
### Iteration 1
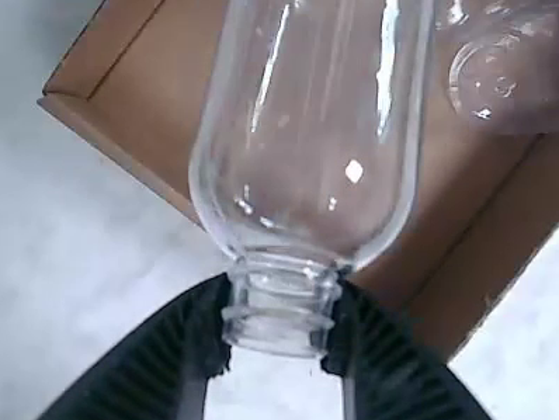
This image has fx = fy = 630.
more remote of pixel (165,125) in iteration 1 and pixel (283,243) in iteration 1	pixel (165,125) in iteration 1
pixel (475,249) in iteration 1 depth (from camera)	25.7 cm

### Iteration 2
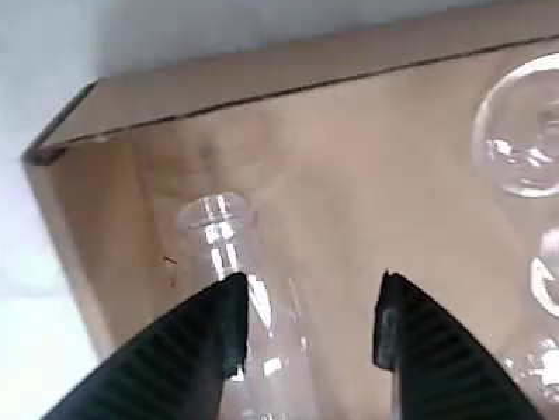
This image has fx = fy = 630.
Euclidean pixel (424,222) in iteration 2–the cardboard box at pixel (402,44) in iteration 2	6.1 cm
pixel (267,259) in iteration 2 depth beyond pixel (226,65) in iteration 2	3.4 cm
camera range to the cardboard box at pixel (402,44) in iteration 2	15.4 cm
